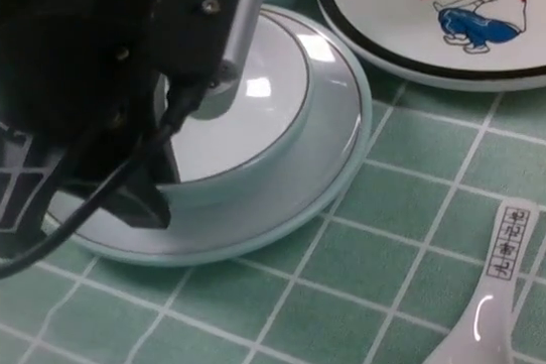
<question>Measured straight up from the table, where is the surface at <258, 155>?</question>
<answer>About 5.0 cm.</answer>
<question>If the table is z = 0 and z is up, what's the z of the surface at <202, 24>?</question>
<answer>About 16.1 cm.</answer>
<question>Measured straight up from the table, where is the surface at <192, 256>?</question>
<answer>About 1.9 cm.</answer>
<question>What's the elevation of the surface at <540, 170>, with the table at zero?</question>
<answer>About 0.0 cm.</answer>
